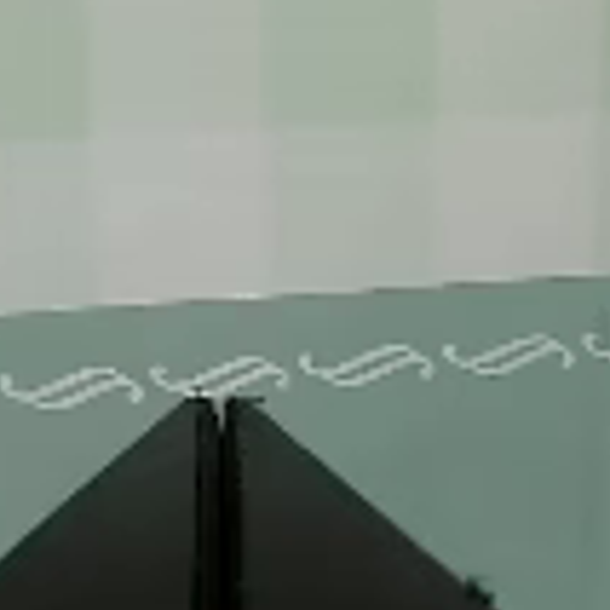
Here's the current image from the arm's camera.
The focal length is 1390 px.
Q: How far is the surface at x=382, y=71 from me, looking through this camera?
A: About 31 centimetres from the camera.
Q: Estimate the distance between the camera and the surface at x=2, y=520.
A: Maybe 32 centimetres.
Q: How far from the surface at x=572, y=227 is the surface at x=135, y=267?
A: The distance is about 10 centimetres.
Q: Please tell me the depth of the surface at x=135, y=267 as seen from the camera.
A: It's 31 centimetres away.
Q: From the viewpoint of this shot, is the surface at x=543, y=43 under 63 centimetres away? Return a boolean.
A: True
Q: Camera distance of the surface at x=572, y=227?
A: That's 33 centimetres.
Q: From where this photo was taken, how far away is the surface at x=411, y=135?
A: Around 32 centimetres.
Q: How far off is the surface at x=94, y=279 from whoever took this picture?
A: Looks like 31 centimetres.
